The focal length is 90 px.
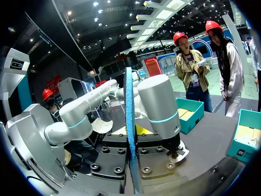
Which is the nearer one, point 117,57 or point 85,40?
point 85,40

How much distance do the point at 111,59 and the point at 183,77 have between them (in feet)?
24.725

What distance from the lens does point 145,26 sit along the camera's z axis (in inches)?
218.10

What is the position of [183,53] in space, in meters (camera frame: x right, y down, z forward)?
(0.708, -0.571, 0.965)

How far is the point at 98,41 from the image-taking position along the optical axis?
5.829m

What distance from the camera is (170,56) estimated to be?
7762 millimetres

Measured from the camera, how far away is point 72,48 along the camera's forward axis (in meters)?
4.937

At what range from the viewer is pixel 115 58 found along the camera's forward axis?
760.3cm

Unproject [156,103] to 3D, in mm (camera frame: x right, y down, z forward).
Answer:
(59, 23, 207)

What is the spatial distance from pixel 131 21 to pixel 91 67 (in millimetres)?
5594

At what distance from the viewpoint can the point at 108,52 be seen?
23.666 feet

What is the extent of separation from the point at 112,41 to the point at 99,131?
7.307m

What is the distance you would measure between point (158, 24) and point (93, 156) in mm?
8855

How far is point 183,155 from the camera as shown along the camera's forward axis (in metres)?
0.221

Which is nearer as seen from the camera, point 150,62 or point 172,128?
point 172,128

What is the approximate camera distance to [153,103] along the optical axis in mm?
210

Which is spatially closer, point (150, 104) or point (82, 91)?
point (150, 104)
